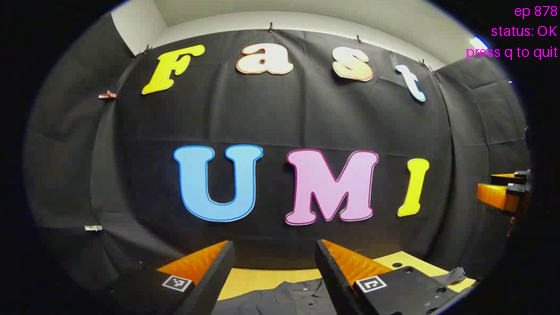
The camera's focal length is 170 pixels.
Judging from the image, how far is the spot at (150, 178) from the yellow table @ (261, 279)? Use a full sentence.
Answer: The vector from the spot at (150, 178) to the yellow table @ (261, 279) has a length of 67.2 cm.
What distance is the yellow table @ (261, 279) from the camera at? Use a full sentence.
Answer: The range from the camera to the yellow table @ (261, 279) is 54.9 cm.
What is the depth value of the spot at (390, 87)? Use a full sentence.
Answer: The spot at (390, 87) has a depth from the camera of 60.1 cm.
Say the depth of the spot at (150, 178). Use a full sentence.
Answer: The camera sees the spot at (150, 178) at a depth of 54.6 cm.
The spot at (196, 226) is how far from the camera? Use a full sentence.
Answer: Seen from the camera, the spot at (196, 226) lies at a depth of 56.0 cm.
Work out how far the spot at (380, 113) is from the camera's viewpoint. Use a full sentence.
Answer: The spot at (380, 113) lies at roughly 59.8 cm from the camera.
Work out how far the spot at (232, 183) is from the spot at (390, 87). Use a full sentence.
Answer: The 3D distance between the spot at (232, 183) and the spot at (390, 87) comes to 82.6 cm.
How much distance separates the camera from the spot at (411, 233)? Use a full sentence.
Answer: From the lens, the spot at (411, 233) is about 59.5 cm away.
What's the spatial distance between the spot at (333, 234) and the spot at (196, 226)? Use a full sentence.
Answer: The spot at (333, 234) and the spot at (196, 226) sit about 54.4 cm from each other.
